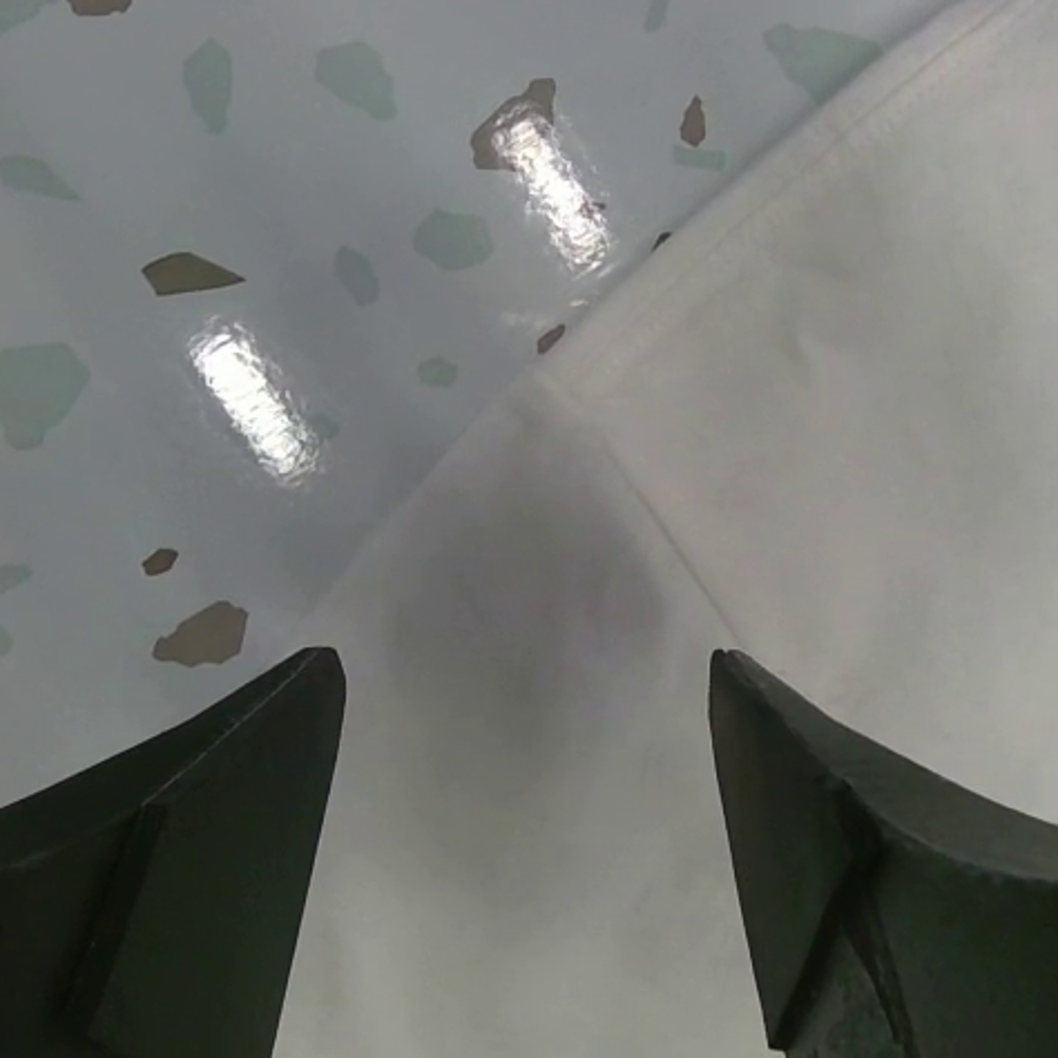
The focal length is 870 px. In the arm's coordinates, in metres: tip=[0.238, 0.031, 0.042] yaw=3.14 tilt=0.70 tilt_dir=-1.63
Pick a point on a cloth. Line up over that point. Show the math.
Cloth: pixel (909, 434)
Where the gripper would land: (521, 623)
Gap right in the image ≈ 0.080 m
Gap up in the image ≈ 0.039 m
Image right, in the arm's axes = (cos(yaw), sin(yaw)) = (cos(3.14), sin(3.14)) = (-1.000, 0.002)
Image up, in the arm's axes = (-sin(yaw), cos(yaw)) = (-0.002, -1.000)
Move = gap right · image right + gap up · image up = 0.080 · (-1.000, 0.002) + 0.039 · (-0.002, -1.000) = (-0.080, -0.039) m
Goal = tip + move = (0.238, 0.031) + (-0.080, -0.039) = (0.158, -0.008) m
Distance to move = √((-0.080)² + (-0.039)²) = 0.089 m
Lined up already (within 0.02 m)? 0.089 ≥ 0.02, so no
